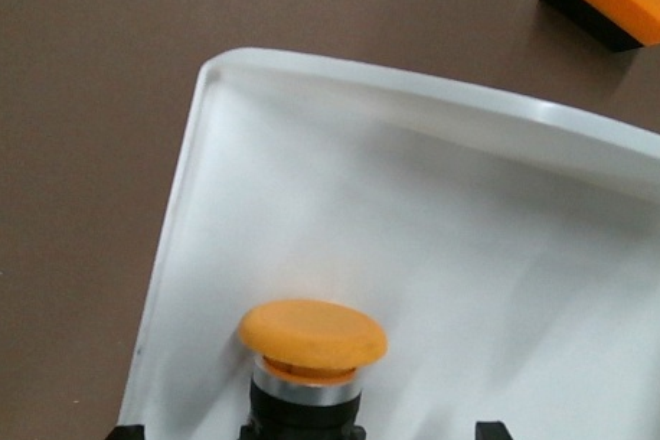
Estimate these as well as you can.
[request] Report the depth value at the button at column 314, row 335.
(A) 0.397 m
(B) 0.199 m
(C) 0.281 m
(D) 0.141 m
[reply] D
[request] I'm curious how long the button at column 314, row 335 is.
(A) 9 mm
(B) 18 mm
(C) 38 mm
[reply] C
